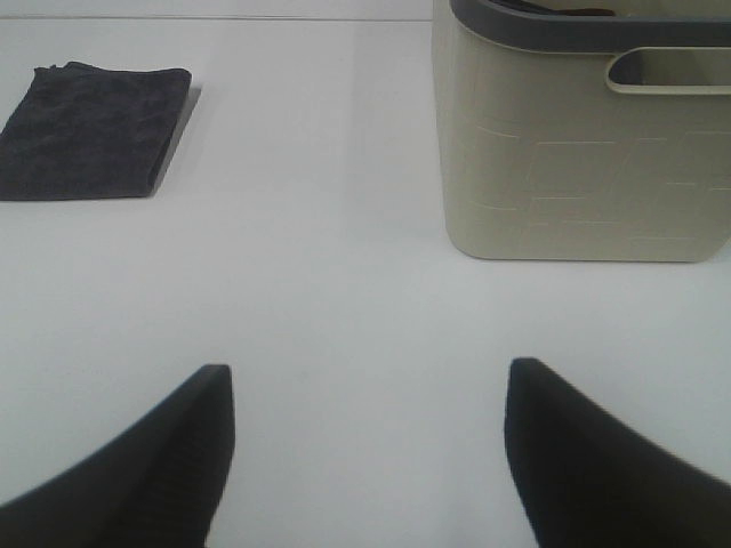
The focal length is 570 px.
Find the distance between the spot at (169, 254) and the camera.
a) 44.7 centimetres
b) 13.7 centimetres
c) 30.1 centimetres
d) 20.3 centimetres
a

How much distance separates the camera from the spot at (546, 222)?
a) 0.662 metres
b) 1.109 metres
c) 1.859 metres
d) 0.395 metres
d

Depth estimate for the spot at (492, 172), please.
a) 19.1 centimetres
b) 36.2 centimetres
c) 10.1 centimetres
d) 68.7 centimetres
b

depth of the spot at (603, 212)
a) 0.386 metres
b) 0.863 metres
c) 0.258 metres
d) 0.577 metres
a

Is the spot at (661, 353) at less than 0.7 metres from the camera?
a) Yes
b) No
a

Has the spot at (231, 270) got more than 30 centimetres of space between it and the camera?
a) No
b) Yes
b

